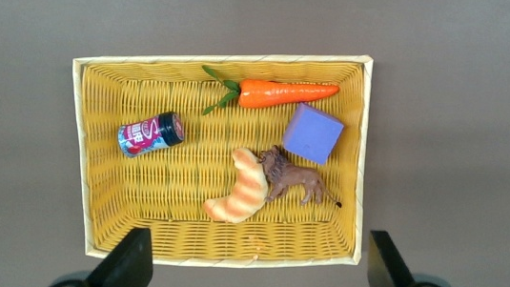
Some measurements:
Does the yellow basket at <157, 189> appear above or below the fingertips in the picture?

The yellow basket at <157, 189> appears above the fingertips in the picture.

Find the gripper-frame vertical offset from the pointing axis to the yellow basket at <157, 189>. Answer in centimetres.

It's 12 centimetres down.

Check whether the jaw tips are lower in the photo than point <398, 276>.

No.

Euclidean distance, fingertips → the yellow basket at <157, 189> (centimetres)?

roughly 45 centimetres

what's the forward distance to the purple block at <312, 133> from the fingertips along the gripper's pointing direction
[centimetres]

Estimated 33 centimetres.

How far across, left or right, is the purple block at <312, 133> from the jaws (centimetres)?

5 centimetres right, approximately.

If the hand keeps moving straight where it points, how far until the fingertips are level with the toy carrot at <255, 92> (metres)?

0.35 metres in the pointing direction.

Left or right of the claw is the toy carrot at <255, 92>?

Pretty sure it's left.

